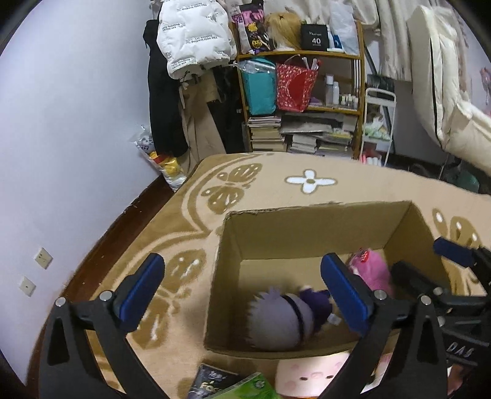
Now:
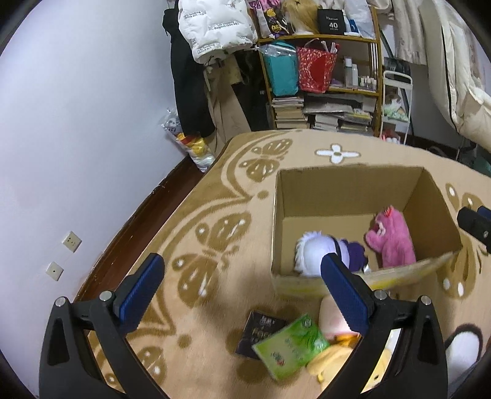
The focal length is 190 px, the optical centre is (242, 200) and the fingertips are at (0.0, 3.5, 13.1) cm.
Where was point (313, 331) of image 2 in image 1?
[267, 391]
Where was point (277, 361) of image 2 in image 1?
out of view
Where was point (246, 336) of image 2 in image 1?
[195, 389]
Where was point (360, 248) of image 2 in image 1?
[328, 299]
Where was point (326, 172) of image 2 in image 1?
[288, 213]
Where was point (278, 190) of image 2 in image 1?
[224, 237]
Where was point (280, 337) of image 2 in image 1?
[229, 396]
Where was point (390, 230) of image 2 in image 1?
[366, 278]
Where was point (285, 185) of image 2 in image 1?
[237, 228]
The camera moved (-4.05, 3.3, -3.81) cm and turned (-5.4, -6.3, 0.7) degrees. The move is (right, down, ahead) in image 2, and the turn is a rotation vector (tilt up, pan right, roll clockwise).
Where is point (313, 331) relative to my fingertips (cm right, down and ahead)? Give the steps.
Same point in image 1: (267, 391)
Lens distortion: too large to triangulate
Depth ≈ 16.8 cm
Right of the camera ≈ 8.1 cm
Down from the camera ≈ 15.0 cm
From the fingertips = (right, down, depth) - fingertips = (8.1, 15.0, 16.8) - (0.0, 3.5, 13.1) = (8.1, 11.5, 3.7) cm
Would the fingertips close on that exact spot? no
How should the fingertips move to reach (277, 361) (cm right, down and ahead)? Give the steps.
Same point in image 1: out of view, so can't triangulate
Depth ≈ 14.3 cm
Right of the camera ≈ 3.7 cm
Down from the camera ≈ 16.9 cm
From the fingertips = (right, down, depth) - fingertips = (3.7, 16.9, 14.3) - (0.0, 3.5, 13.1) = (3.7, 13.4, 1.2) cm
Would the fingertips close on that exact spot? no
